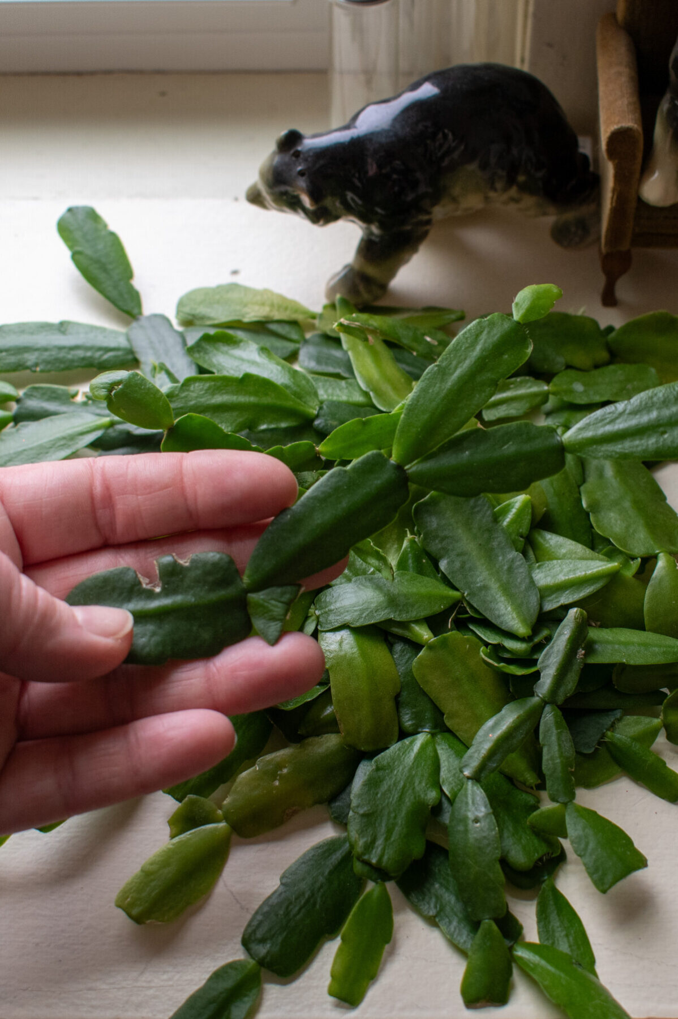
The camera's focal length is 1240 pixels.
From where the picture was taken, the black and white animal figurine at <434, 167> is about 17.0 inches away.
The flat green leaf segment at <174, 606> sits 13.5 inches from the camera.
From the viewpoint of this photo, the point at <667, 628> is 15.1 inches away.
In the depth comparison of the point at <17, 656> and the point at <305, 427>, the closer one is the point at <17, 656>.
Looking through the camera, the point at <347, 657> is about 14.9 inches away.
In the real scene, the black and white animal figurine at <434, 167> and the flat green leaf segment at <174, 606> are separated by 7.4 inches, point to point.
